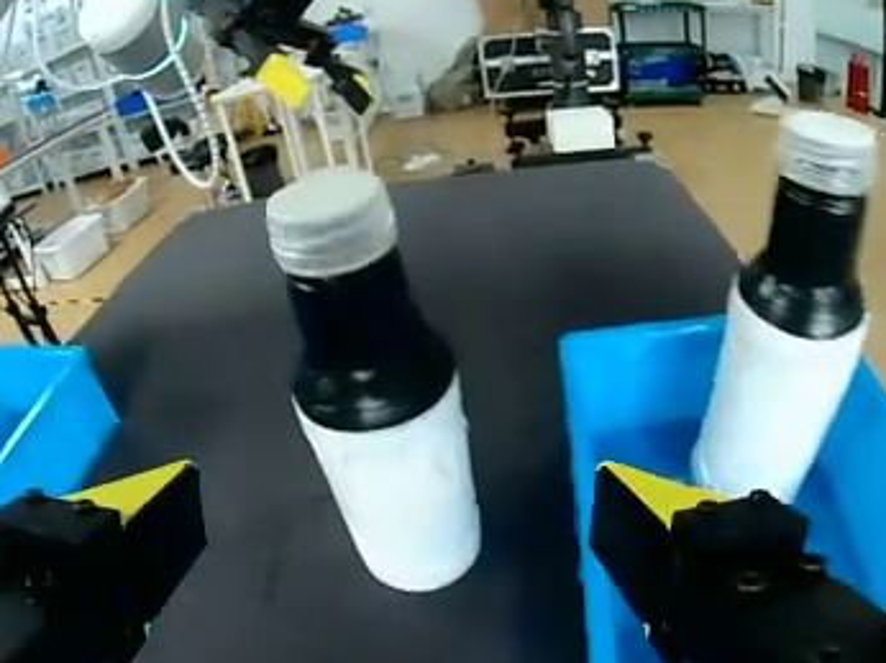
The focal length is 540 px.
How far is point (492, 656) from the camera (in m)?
0.203
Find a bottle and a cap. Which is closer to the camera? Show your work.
Bottle: pixel (375, 387), depth: about 18.0 cm
Cap: pixel (334, 216), depth: about 15.6 cm
Comparison: 15.6 < 18.0
Answer: cap
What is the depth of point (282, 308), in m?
0.498
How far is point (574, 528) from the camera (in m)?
0.256
